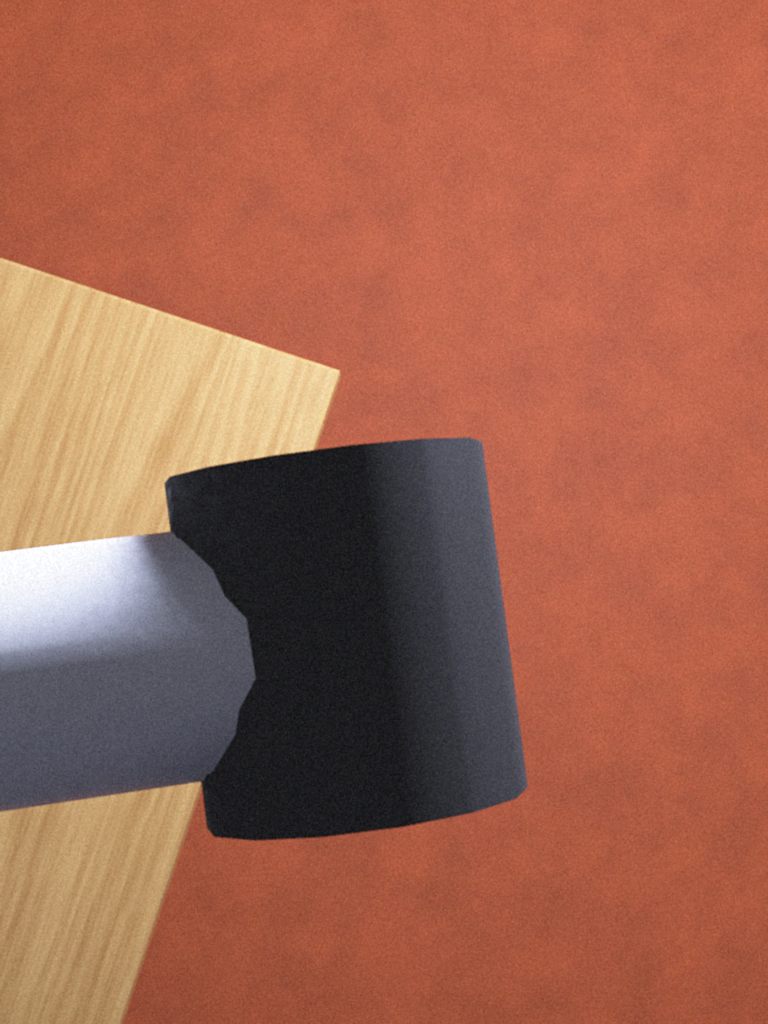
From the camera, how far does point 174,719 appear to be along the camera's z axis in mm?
330

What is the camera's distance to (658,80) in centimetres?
188.0

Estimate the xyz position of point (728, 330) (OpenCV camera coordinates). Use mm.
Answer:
(400, -211, 1867)

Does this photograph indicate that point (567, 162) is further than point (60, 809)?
Yes

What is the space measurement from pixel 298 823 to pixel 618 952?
160.0cm

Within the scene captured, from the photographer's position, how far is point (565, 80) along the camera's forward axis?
188.1 centimetres

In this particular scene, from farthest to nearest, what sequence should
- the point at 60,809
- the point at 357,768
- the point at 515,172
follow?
1. the point at 515,172
2. the point at 60,809
3. the point at 357,768

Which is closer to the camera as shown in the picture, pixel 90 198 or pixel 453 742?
pixel 453 742

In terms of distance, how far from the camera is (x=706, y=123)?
187.8 cm

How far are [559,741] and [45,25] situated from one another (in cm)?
102.7

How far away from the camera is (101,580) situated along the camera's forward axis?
0.33 m

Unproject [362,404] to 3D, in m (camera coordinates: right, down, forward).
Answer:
(-0.025, -0.125, 1.865)

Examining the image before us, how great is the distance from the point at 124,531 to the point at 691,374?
1.07 m

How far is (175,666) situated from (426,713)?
0.05 metres

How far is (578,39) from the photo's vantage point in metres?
1.88

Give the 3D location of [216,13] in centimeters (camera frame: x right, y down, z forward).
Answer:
(-19.6, -58.4, 188.5)

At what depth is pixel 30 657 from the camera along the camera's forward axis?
0.32 meters

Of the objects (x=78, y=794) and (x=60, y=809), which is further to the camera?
(x=60, y=809)

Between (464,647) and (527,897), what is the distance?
1.57 meters

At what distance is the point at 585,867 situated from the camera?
72.51 inches

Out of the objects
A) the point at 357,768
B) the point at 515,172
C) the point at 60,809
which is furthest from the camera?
the point at 515,172

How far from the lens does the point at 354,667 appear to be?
325 mm

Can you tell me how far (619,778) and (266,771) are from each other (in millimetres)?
1566
